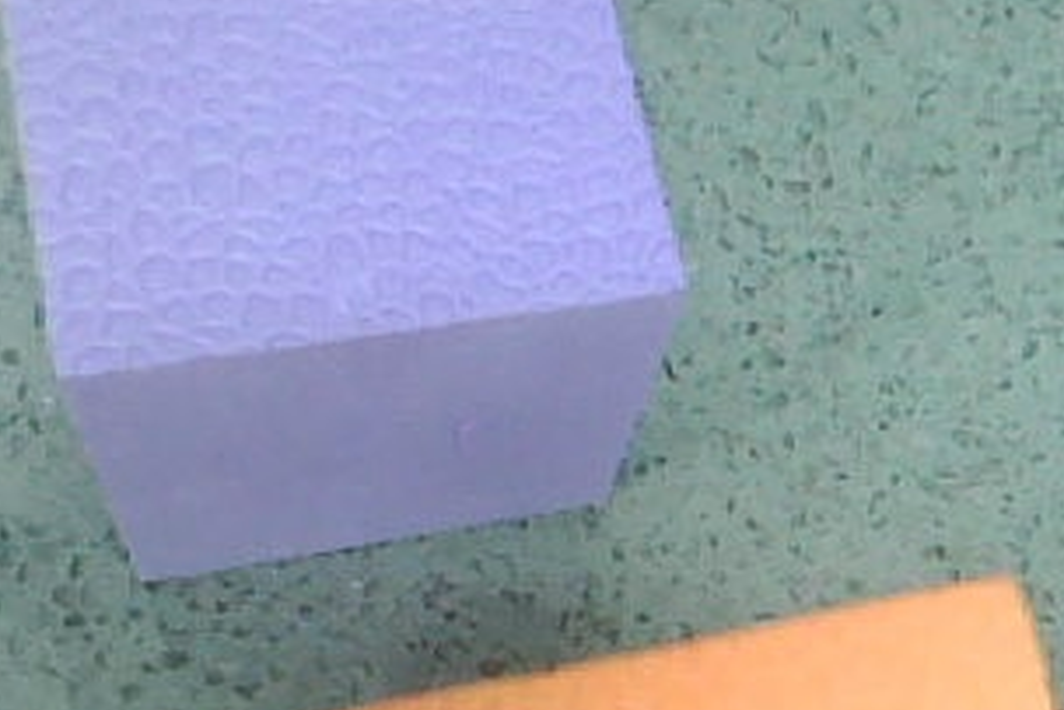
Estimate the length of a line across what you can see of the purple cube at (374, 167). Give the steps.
Physical size: about 5.9 cm
Edges: (34, 217), (644, 128)
Apparent size = sqrt((644 - 34)^2 + (217 - 128)^2) = 616 px
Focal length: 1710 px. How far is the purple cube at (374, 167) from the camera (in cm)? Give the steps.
Distance from the camera = focal length * physical size / apparent size = 1710 * 5.9 / 616 = 16.4 cm
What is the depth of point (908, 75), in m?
0.251
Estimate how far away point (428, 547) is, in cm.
21.7
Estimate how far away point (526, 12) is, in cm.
17.5
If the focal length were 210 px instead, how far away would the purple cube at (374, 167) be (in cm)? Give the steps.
Distance from the camera = focal length * physical size / apparent size = 210 * 5.9 / 616 = 2.0 cm
